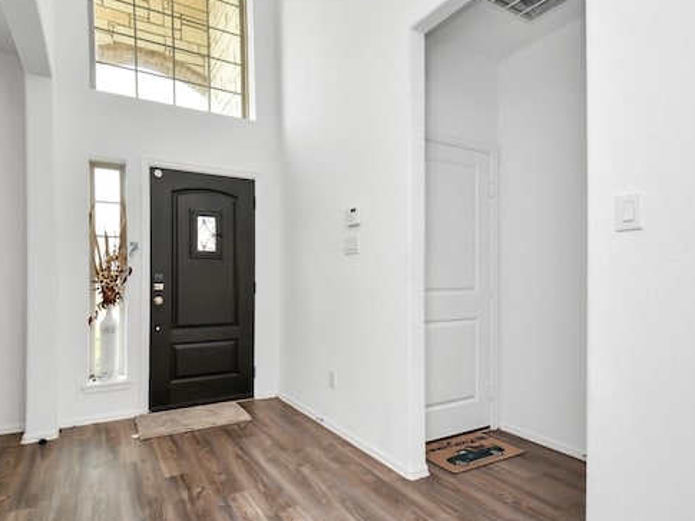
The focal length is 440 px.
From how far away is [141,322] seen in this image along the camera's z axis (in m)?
3.33

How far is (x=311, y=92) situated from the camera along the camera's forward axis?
3523mm

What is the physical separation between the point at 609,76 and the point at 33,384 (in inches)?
138

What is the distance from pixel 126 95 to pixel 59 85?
48cm

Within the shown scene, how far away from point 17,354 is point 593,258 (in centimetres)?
356

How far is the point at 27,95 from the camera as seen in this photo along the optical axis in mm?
2853

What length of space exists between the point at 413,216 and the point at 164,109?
2371 millimetres

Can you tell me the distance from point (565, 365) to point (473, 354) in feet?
1.86

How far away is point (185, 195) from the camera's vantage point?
11.8 ft

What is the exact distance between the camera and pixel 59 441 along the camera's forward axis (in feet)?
9.06

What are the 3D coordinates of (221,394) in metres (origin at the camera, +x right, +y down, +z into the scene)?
(-1.08, 1.14, 3.66)

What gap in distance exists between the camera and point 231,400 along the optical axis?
3.70 m

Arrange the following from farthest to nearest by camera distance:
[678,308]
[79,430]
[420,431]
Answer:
[79,430]
[420,431]
[678,308]

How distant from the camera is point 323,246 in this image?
10.9 ft

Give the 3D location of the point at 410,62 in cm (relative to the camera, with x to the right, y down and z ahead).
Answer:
(33, -107, 246)

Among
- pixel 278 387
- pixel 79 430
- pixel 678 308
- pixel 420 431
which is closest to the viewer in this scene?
pixel 678 308

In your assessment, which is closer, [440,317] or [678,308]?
[678,308]

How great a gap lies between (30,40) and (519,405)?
3865 millimetres

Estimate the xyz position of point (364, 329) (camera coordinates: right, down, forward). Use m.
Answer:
(0.10, 0.45, 2.84)

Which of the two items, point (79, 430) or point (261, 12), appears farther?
point (261, 12)

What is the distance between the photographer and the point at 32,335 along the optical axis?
2789 millimetres

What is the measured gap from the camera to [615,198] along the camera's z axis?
5.00ft
